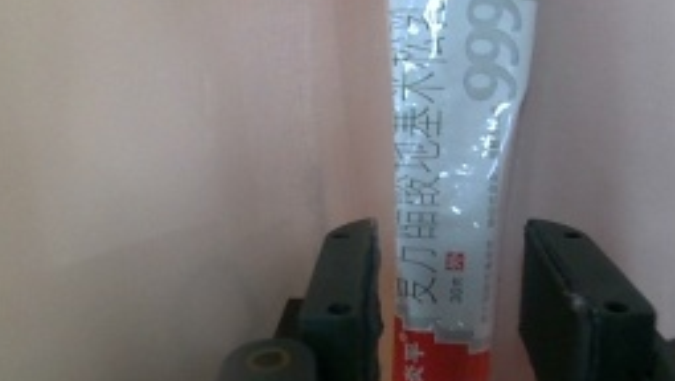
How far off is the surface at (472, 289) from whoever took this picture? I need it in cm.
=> 8.9 cm.
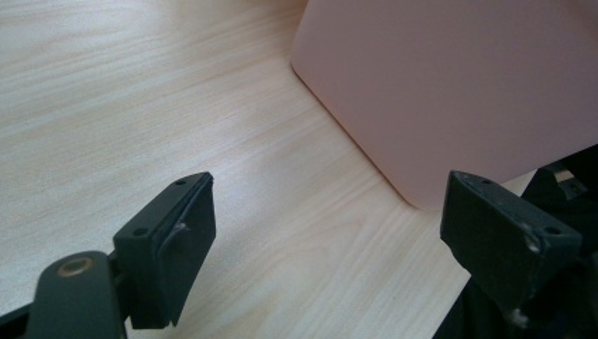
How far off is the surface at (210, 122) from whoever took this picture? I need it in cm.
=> 18.1 cm.
